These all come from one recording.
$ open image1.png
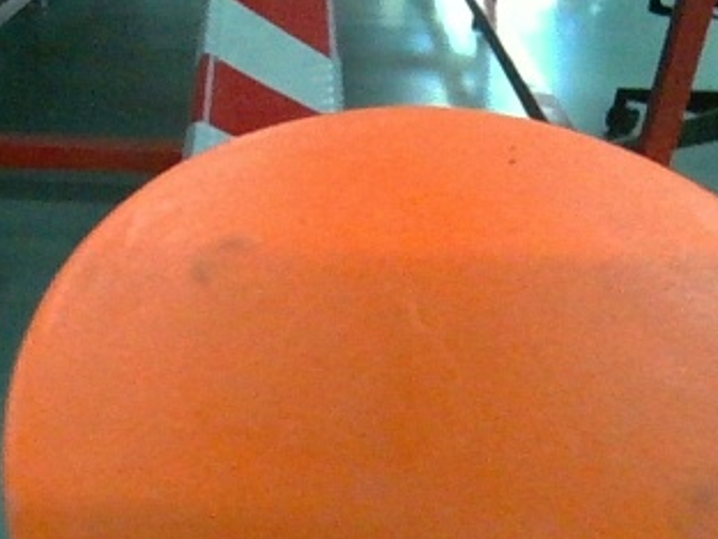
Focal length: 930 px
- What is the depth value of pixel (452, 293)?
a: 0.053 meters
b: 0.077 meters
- b
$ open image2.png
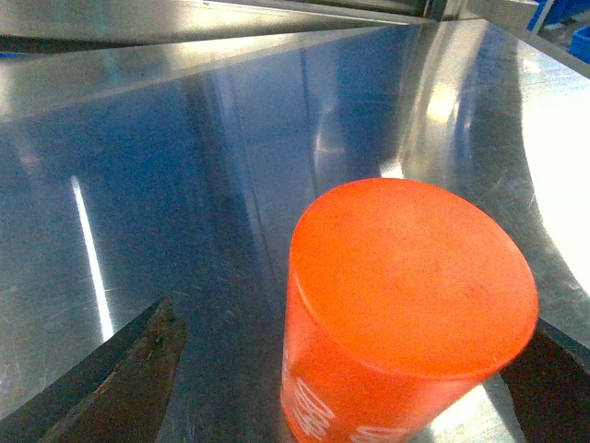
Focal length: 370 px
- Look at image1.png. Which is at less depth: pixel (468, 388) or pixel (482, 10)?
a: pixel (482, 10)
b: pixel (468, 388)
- b
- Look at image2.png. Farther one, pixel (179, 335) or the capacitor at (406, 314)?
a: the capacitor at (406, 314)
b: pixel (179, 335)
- b
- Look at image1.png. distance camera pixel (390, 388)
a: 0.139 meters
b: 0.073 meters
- b
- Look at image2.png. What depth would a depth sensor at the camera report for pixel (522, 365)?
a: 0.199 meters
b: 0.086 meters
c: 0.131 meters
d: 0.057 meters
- b
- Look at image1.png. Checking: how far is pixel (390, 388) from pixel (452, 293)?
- 0.010 meters
